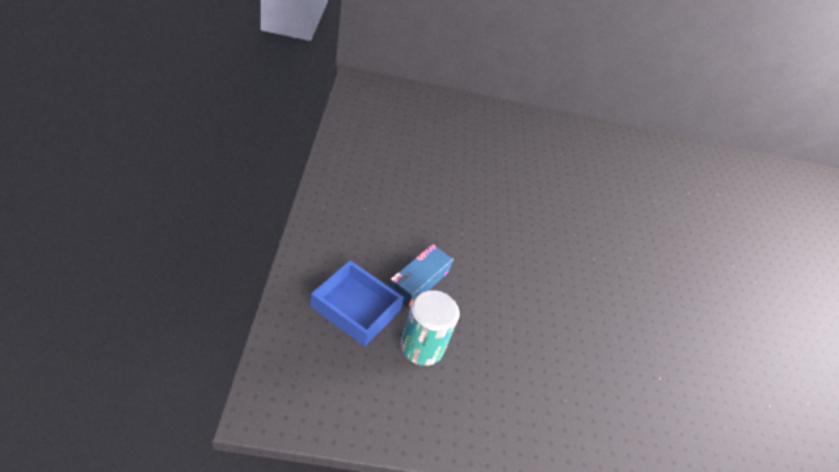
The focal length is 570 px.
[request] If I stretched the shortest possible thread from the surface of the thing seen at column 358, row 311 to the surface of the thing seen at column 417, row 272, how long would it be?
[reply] Approximately 1.2 cm
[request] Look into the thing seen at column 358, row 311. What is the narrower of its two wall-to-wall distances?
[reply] Approximately 8.7 cm
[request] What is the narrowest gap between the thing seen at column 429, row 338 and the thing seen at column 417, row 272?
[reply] Approximately 4.1 cm
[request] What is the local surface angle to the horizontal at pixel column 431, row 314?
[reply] Approximately 0 deg
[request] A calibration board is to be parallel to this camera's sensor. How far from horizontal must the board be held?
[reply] Approximately 44 deg
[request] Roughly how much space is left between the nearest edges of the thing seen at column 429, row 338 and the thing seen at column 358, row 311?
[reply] Approximately 3.5 cm
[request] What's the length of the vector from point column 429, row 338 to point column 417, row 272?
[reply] Approximately 17.0 cm
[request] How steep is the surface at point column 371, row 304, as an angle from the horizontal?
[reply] Approximately 0 deg
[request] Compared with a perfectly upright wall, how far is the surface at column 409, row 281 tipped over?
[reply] Approximately 90 deg
